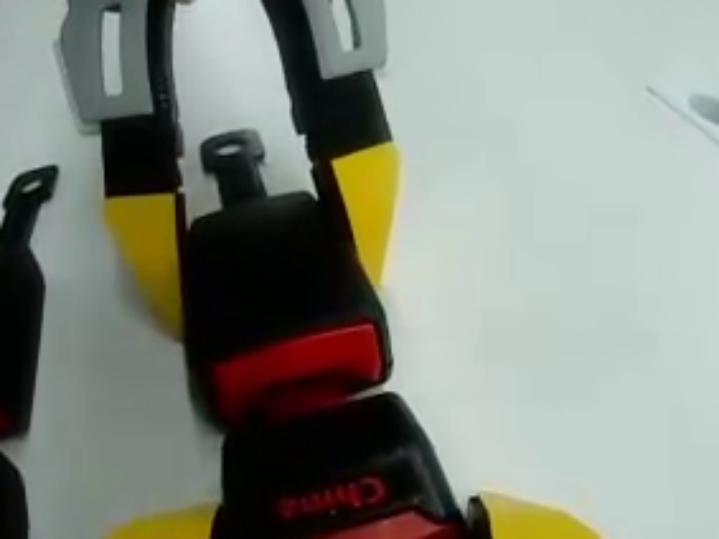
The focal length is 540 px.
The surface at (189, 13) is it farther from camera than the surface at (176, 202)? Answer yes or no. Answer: yes
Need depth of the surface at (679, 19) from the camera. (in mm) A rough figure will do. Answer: 392 millimeters
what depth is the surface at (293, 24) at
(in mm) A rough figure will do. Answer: 147 millimeters
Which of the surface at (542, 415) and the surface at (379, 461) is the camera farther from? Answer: the surface at (542, 415)
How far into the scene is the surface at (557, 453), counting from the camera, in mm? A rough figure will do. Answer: 133 millimeters
